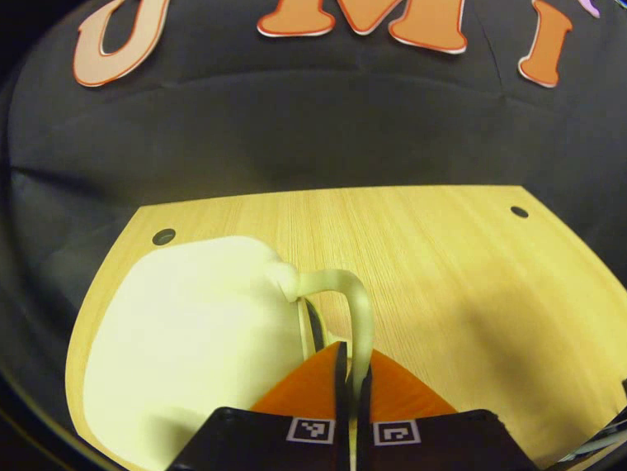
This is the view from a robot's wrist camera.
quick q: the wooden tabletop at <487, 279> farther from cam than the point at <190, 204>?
Nope
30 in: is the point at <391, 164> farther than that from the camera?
Nope
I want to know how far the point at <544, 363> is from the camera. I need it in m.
0.243 m
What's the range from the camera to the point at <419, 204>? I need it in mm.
584 mm
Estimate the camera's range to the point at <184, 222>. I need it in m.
0.590 m
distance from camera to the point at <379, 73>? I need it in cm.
39.9 cm
